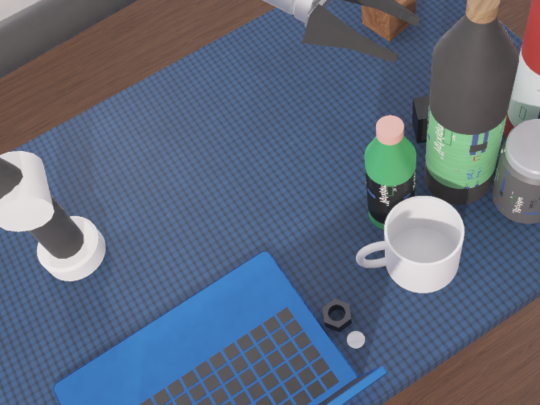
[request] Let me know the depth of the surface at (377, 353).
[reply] Around 81 cm
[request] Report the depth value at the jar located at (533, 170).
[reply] Around 76 cm
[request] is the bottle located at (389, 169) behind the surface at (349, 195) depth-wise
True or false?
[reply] False
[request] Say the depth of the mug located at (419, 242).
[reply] Around 86 cm
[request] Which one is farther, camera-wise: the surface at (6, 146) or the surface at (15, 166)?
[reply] The surface at (6, 146)
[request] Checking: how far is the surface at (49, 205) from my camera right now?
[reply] Around 78 cm
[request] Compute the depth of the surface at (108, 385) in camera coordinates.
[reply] Around 83 cm
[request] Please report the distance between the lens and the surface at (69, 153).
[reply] Around 103 cm
